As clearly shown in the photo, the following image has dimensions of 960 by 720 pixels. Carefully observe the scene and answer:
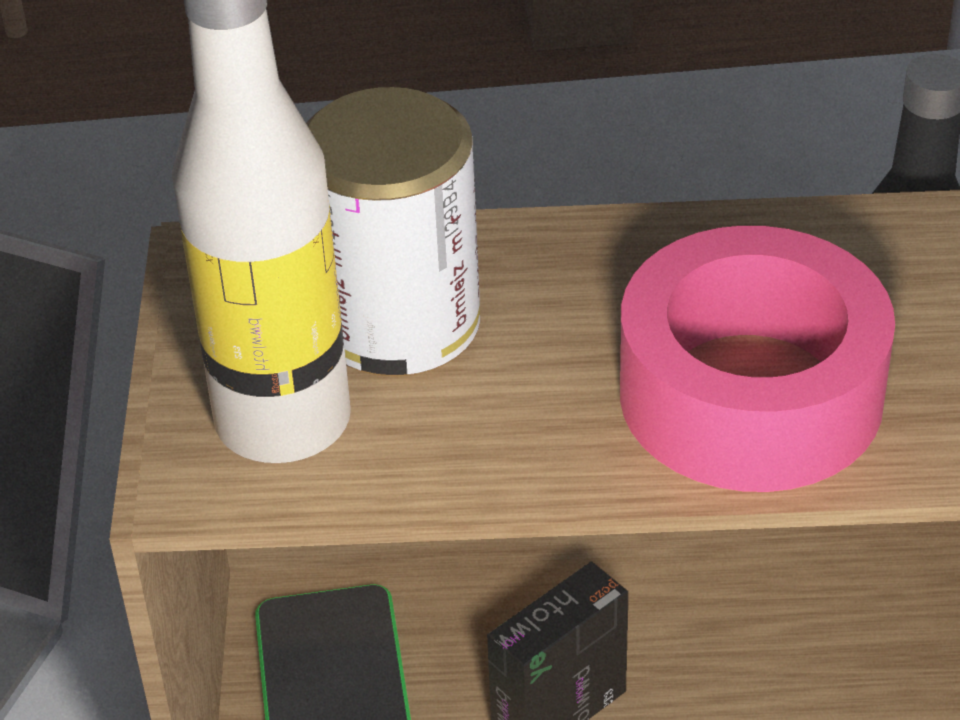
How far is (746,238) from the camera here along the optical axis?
94.0 cm

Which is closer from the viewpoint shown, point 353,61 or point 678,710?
point 678,710

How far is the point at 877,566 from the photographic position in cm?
119.9

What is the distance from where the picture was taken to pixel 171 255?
101.8cm

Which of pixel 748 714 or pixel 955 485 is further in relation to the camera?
pixel 748 714

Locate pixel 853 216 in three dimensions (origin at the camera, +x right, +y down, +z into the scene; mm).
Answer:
(178, -68, 1022)

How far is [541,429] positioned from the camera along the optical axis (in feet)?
3.044

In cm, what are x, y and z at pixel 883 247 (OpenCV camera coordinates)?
(18.9, -5.3, 100.5)

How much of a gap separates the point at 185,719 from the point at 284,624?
0.517 ft

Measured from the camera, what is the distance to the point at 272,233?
32.71 inches

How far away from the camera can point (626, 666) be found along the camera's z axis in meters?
1.126

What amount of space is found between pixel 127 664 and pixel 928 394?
18.99 inches

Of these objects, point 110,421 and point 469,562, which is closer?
point 469,562

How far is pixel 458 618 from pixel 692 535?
0.139 meters

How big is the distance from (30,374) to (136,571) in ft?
0.913

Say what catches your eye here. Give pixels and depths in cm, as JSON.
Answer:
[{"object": "can", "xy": [401, 228], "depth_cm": 88.9}, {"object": "box", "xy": [562, 651], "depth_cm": 107.0}]

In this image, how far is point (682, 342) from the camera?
0.951 m

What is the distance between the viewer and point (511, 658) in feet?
3.471
